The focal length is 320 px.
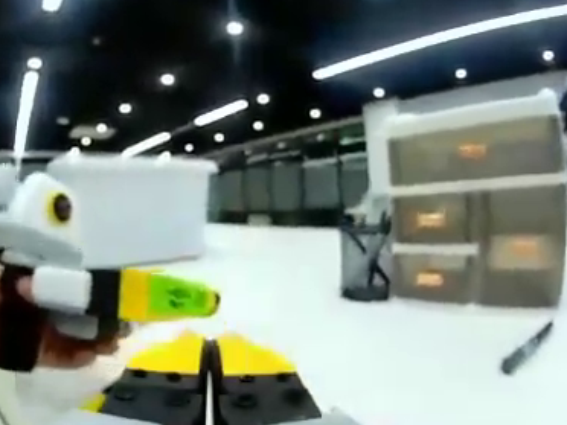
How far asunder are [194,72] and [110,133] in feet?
6.67

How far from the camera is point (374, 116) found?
209.27 inches

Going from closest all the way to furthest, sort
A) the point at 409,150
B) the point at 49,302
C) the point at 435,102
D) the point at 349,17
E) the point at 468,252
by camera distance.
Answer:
1. the point at 49,302
2. the point at 468,252
3. the point at 409,150
4. the point at 349,17
5. the point at 435,102

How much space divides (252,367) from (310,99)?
563.0 centimetres

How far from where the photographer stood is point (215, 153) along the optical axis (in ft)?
18.51

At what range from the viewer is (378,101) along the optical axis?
5.28 metres

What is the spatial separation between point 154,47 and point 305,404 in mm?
3997

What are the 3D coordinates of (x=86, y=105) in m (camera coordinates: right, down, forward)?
(-3.183, -1.748, 4.369)

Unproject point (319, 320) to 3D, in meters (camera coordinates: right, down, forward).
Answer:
(0.045, 0.125, 0.361)

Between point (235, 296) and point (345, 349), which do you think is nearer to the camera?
point (345, 349)

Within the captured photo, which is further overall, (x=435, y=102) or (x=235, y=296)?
(x=435, y=102)

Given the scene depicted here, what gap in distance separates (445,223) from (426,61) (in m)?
4.74

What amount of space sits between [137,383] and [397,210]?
0.36m

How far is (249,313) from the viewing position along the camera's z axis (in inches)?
15.46

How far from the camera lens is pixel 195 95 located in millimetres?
4707

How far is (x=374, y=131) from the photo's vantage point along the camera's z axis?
5.35 metres

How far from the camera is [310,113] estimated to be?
536.2cm

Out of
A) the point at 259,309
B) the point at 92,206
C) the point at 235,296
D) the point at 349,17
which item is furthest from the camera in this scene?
the point at 349,17

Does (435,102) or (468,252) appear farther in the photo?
(435,102)

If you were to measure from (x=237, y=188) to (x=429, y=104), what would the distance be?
12.091 feet

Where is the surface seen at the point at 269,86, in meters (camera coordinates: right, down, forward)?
(-0.173, -1.922, 4.681)

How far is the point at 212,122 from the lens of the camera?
534.6 cm

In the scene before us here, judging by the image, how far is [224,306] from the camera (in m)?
0.42
